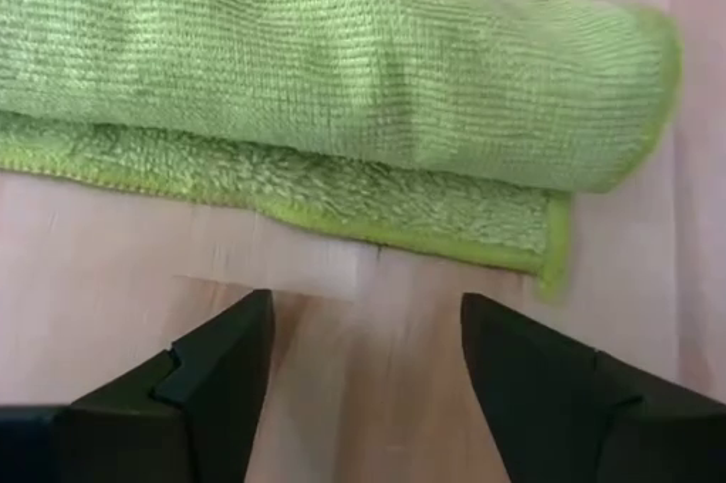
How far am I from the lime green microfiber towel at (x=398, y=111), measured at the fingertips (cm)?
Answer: 4.7
